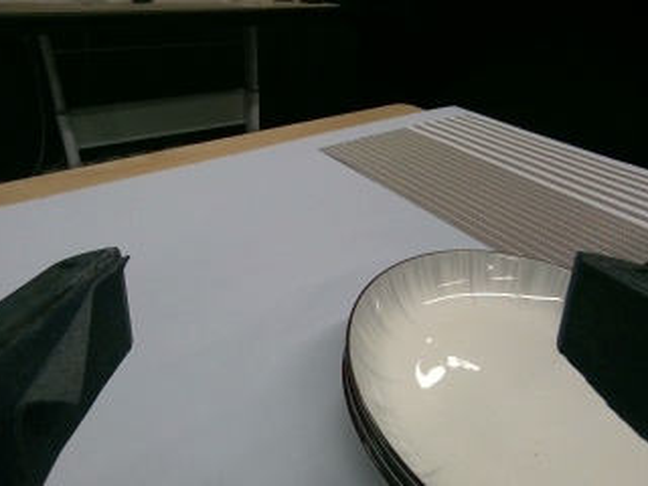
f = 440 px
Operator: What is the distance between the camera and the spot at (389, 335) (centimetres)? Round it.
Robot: From the viewpoint of this photo, the spot at (389, 335) is 24 cm away.
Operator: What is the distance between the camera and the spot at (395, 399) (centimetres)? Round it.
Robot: From the viewpoint of this photo, the spot at (395, 399) is 22 cm away.
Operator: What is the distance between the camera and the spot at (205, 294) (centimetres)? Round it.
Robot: From the viewpoint of this photo, the spot at (205, 294) is 30 cm away.
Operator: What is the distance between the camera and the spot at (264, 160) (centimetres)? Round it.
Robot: From the viewpoint of this photo, the spot at (264, 160) is 49 cm away.
